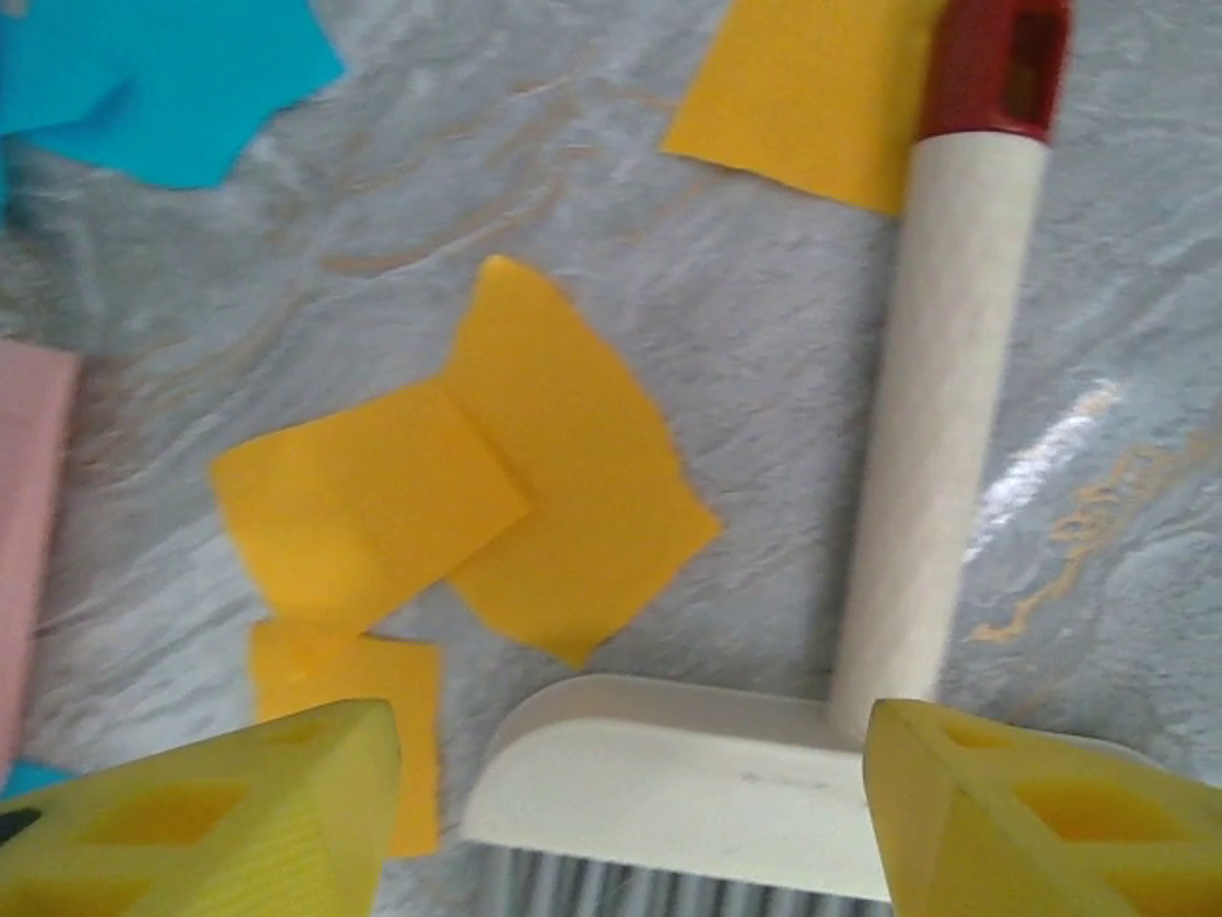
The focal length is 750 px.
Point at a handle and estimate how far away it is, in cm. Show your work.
Location: (974, 182)
Edges: (862, 741), (984, 134)
Size in the image = √((984 - 862)² + (741 - 134)²) = 619 px
True size ≈ 11.5 cm
Distance = focal length × true size / size in the image = 750 × 11.5 / 619 = 13.9 cm
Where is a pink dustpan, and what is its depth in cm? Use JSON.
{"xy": [35, 377], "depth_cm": 15.6}
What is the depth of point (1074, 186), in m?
0.150
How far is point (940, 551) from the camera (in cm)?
14.1
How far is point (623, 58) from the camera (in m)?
0.149
